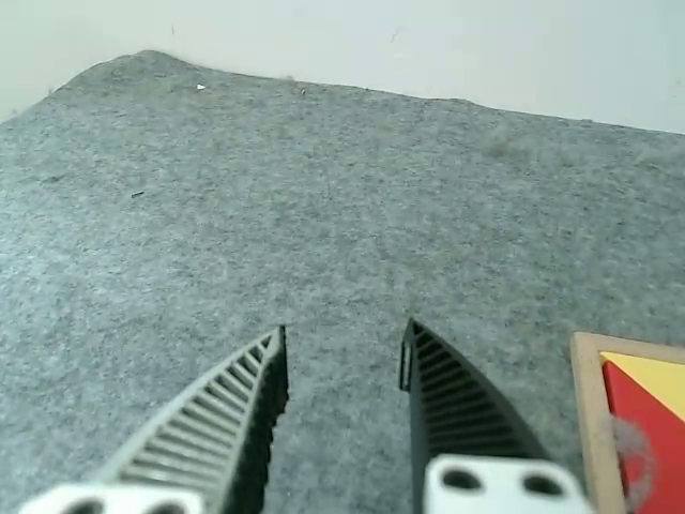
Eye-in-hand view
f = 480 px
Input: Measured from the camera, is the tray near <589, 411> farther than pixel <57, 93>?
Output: No
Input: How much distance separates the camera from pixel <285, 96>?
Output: Estimated at 447 mm.
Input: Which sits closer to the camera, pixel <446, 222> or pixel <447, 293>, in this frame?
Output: Pixel <447, 293> is closer.
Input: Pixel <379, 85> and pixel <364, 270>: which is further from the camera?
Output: Pixel <379, 85>, by depth.
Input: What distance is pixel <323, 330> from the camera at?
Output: 252 mm or so.
